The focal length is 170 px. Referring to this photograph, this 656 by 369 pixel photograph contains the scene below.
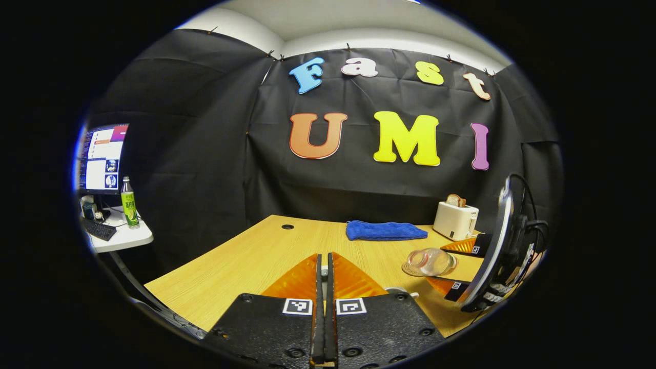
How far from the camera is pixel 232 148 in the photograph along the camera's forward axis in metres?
0.686

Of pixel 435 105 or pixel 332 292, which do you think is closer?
pixel 332 292

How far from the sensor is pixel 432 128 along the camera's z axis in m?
0.665

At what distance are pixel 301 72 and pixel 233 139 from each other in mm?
701

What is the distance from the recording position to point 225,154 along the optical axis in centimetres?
64.7

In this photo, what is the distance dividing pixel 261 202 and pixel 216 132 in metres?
0.474

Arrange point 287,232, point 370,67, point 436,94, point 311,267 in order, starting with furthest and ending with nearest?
point 370,67 → point 436,94 → point 287,232 → point 311,267

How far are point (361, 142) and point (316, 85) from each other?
52.5cm

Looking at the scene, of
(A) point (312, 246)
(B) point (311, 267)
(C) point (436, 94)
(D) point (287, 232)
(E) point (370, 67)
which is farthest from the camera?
(E) point (370, 67)

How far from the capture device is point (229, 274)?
0.827 feet

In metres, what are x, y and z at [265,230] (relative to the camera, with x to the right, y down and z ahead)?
(-0.230, 0.187, 0.551)

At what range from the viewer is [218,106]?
0.552 m

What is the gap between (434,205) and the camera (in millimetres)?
675

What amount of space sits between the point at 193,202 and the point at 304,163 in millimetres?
565

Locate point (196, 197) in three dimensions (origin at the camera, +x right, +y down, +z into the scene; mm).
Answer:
(-555, 52, 524)

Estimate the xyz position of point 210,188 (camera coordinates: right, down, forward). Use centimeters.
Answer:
(-52.0, 1.0, 58.7)

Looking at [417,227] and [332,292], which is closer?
[332,292]

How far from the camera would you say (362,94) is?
2.479 feet

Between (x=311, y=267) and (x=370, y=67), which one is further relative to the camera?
(x=370, y=67)

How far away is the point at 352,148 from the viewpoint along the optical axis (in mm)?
750

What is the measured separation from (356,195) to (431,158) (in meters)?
0.430

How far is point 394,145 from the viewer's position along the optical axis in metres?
0.711

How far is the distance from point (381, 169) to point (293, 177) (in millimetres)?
419
